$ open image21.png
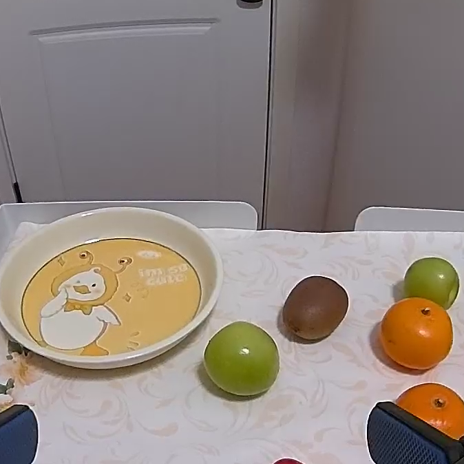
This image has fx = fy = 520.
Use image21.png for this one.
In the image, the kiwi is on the right.
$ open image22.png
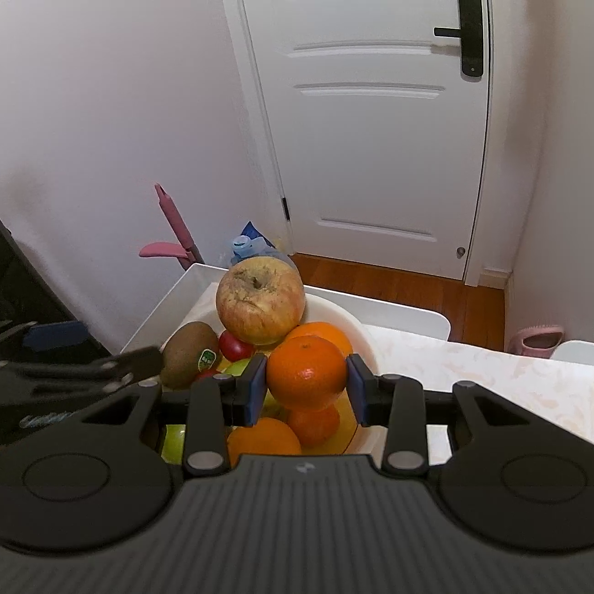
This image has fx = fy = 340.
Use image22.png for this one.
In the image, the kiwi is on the left.
